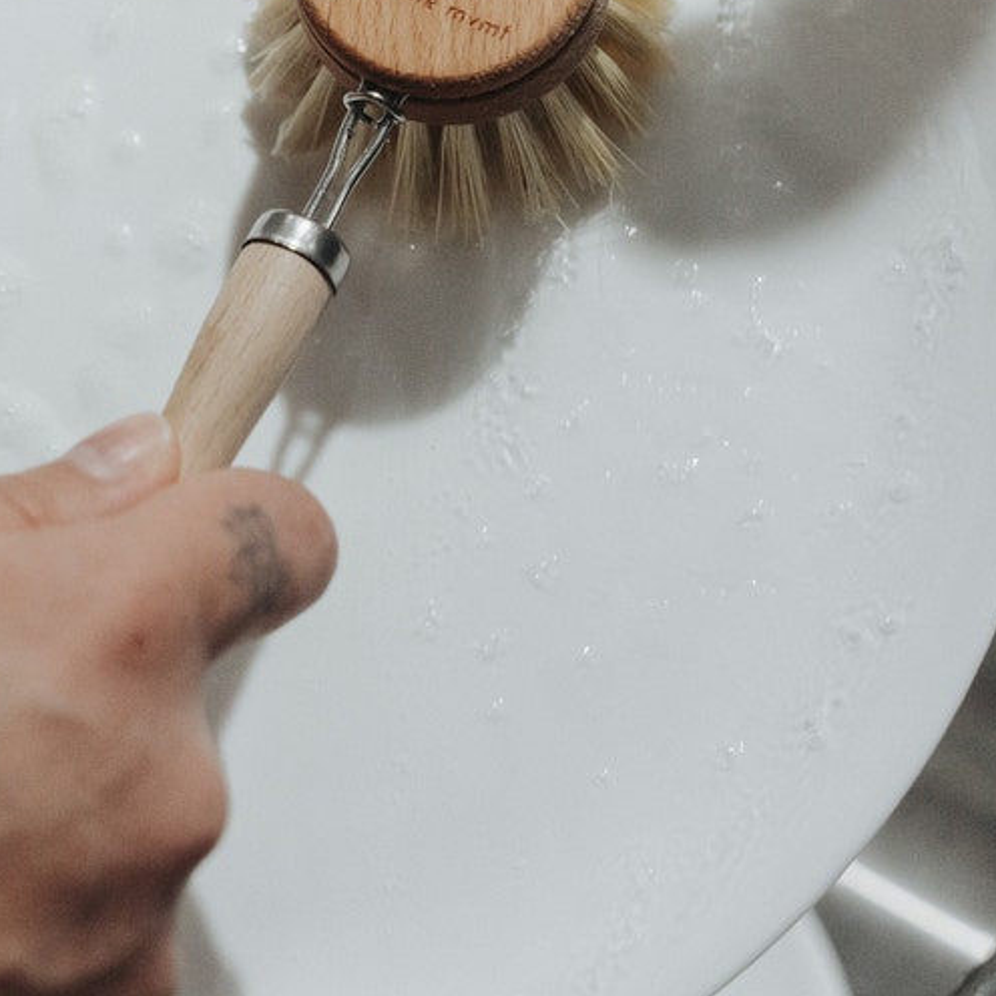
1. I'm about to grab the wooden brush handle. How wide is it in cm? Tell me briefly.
1.5 centimetres, roughly.
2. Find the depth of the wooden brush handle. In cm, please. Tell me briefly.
Estimated at 43.7 centimetres.
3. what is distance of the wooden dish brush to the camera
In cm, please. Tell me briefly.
Approximately 44.7 centimetres.
